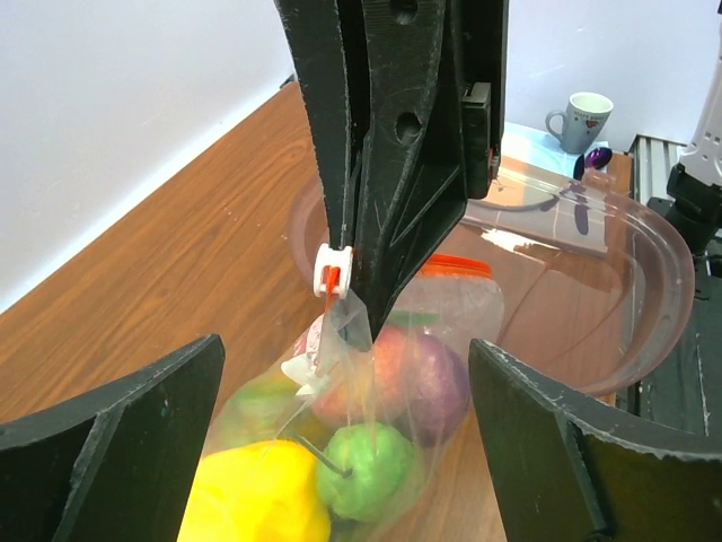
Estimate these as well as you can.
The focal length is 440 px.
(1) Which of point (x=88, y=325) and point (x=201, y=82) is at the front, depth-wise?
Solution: point (x=88, y=325)
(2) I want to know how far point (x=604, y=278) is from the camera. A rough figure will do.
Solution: 575 mm
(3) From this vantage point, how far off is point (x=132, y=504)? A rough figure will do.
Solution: 90 mm
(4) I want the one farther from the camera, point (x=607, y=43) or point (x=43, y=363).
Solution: point (x=607, y=43)
